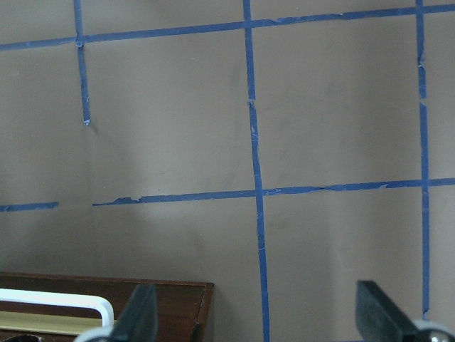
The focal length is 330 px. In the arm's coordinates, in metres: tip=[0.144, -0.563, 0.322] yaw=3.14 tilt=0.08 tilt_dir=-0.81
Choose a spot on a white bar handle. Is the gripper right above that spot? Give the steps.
White bar handle: at (18, 296)
Spot straight below the gripper: (251, 203)
Offset right in the picture ≈ -0.245 m
Offset up in the picture ≈ -0.072 m
Picture right, in the arm's axes = (cos(yaw), sin(yaw)) = (cos(3.14), sin(3.14)) = (-1.000, 0.002)
Picture up, in the arm's axes = (-sin(yaw), cos(yaw)) = (-0.002, -1.000)
Move = offset right × picture right + offset up × picture up = -0.245 × (-1.000, 0.002) + (-0.072) × (-0.002, -1.000) = (0.245, 0.072) m
Goal = tip + move = (0.144, -0.563) + (0.245, 0.072) = (0.389, -0.491) m
Distance to move = √(0.245² + 0.072²) = 0.255 m
Lined up (within 0.02 m)? 0.255 ≥ 0.02, so no
